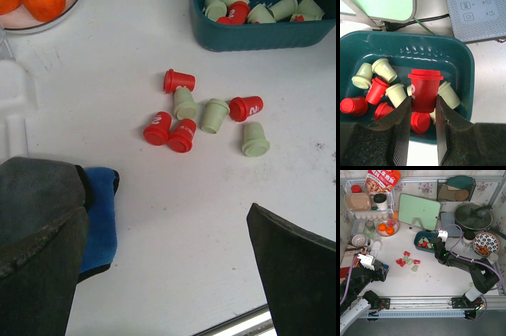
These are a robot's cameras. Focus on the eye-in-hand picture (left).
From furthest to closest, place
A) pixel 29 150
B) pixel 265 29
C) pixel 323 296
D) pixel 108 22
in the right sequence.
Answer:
pixel 108 22, pixel 265 29, pixel 29 150, pixel 323 296

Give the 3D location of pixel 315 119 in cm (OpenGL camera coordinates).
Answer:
(22.7, 7.5, -43.8)

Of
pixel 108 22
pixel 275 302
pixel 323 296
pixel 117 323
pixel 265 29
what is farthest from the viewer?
pixel 108 22

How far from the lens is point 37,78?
42.5 cm

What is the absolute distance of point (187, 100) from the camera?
396mm

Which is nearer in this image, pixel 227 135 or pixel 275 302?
pixel 275 302

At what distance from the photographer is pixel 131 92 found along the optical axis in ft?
1.408

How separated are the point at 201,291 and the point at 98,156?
0.226m

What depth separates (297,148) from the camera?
41.8 cm

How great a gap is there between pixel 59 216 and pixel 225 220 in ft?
0.701

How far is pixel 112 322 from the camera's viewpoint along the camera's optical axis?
1.056 feet

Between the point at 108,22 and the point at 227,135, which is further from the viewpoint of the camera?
the point at 108,22

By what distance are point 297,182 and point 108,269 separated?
286mm

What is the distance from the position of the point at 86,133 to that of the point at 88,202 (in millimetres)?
124

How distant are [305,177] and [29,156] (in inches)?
15.66

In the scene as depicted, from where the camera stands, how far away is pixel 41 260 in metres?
0.087

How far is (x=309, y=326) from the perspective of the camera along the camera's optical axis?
3.47 inches

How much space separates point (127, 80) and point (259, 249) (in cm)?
37.4

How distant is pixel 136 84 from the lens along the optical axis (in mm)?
434

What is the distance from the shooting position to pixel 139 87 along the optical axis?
0.433 metres

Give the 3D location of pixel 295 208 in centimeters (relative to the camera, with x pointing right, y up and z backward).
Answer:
(17.4, -5.5, -38.7)

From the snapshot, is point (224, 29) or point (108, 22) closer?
point (224, 29)

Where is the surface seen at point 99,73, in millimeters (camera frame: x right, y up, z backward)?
(-111, 154, -437)
